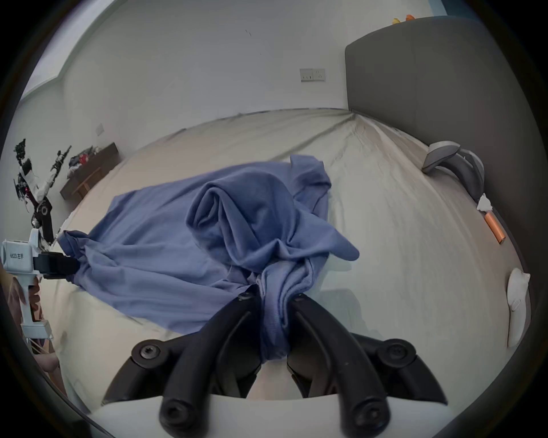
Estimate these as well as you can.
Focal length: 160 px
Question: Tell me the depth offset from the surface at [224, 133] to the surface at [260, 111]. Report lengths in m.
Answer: 0.383 meters

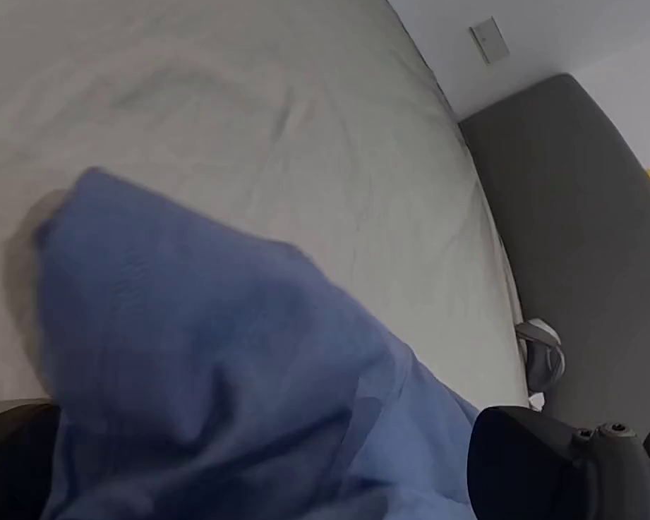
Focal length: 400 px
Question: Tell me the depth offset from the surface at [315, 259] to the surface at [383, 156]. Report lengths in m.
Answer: 0.167 meters

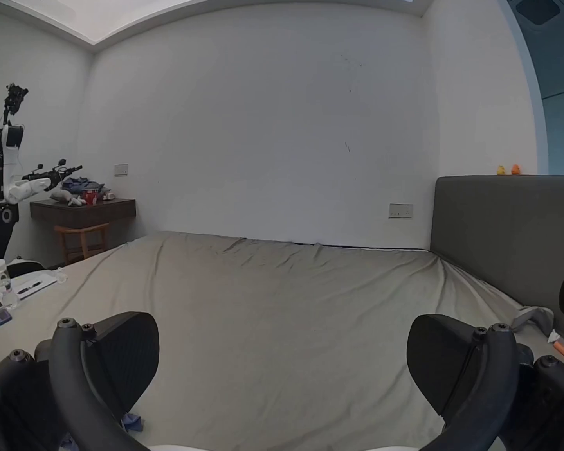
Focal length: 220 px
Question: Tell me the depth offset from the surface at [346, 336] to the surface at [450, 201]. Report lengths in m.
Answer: 0.503 meters

